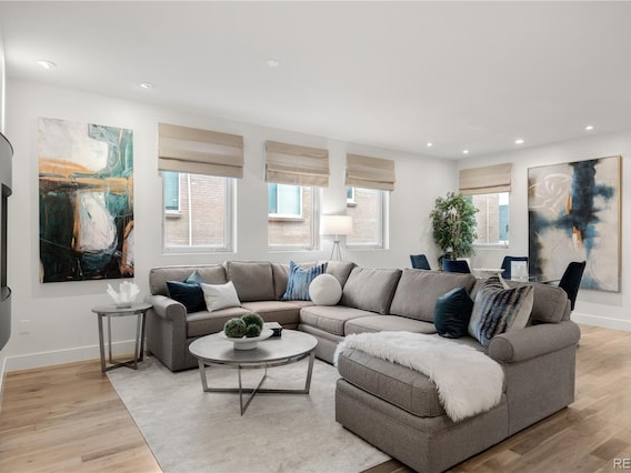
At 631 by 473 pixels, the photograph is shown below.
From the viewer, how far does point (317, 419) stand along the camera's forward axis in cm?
270

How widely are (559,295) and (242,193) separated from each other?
373cm

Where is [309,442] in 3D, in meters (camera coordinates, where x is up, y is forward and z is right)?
(-1.21, 2.40, -0.03)

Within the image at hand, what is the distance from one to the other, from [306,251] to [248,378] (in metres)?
2.56

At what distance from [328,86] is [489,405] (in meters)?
3.08

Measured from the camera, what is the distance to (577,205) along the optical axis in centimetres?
579

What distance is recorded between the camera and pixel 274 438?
2456 millimetres

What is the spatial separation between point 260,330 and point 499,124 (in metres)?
4.18

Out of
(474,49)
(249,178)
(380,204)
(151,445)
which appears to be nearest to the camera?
(151,445)

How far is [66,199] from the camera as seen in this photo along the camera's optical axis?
4.05 metres

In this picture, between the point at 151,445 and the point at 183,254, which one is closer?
the point at 151,445

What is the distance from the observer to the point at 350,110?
4.72 meters

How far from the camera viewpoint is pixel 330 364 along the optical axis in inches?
153

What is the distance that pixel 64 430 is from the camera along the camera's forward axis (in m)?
2.65

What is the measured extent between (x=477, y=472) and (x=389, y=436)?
464mm

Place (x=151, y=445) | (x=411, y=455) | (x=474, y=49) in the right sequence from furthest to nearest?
(x=474, y=49)
(x=151, y=445)
(x=411, y=455)

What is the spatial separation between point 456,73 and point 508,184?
3.72m

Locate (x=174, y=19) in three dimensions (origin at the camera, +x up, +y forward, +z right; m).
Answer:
(1.47, 2.79, -0.95)

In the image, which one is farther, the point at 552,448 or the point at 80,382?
the point at 80,382

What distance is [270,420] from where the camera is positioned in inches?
106

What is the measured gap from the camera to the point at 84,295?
4184 millimetres

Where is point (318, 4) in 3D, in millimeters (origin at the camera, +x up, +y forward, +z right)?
(1454, 2565, 20)

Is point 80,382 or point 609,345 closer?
point 80,382
